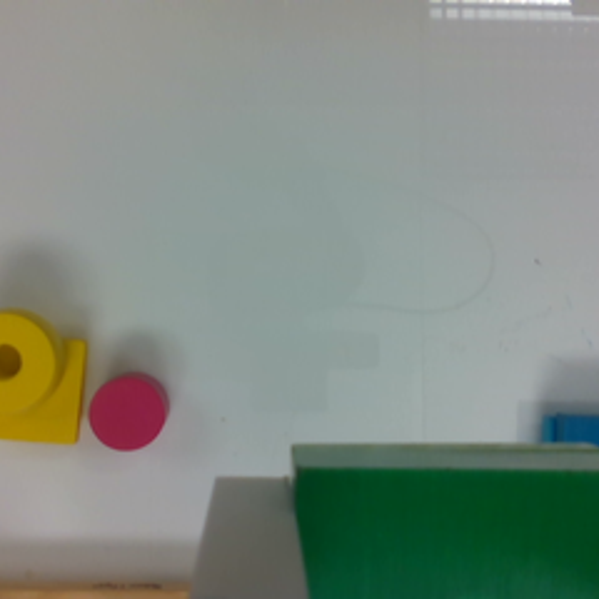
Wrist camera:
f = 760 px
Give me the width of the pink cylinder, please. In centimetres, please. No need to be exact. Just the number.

3

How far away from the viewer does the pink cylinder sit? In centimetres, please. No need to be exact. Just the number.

35

